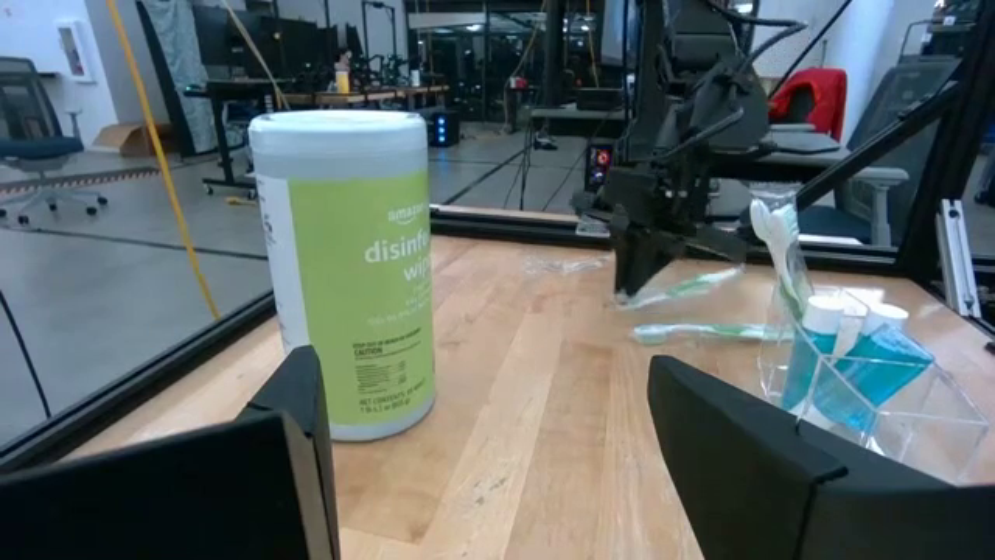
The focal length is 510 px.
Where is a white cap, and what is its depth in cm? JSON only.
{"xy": [824, 311], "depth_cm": 33.8}
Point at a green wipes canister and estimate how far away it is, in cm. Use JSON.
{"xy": [339, 157], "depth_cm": 27.1}
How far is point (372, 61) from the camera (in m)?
4.756
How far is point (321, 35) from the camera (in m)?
4.387
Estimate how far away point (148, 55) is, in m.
5.008
